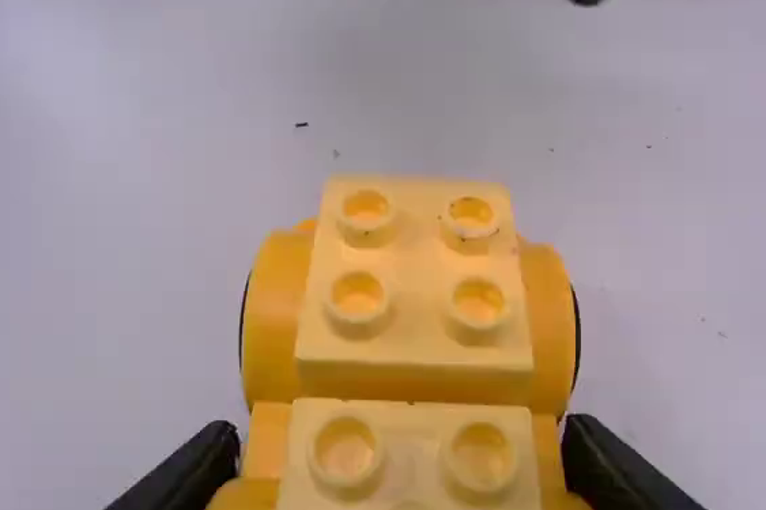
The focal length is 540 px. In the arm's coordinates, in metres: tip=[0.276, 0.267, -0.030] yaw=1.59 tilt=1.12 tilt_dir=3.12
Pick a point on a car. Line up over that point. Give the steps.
Car: at (417, 343)
Where the gripper would land: (406, 449)
Gap right in the image ≈ -0.001 m
Gap up in the image ≈ 0.004 m
Image right, in the arm's axes = (cos(yaw), sin(yaw)) = (cos(1.59), sin(1.59)) = (-0.019, 1.000)
Image up, in the arm's axes = (-sin(yaw), cos(yaw)) = (-1.000, -0.019)
Move = gap right × image right + gap up × image up = -0.001 × (-0.019, 1.000) + 0.004 × (-1.000, -0.019) = (-0.004, -0.001) m
Target = tip + move = (0.276, 0.267) + (-0.004, -0.001) = (0.272, 0.266) m
Length of the move = √((-0.004)² + (-0.001)²) = 0.004 m
Lined up before moving (within 0.02 m)? 0.004 < 0.02, so yes
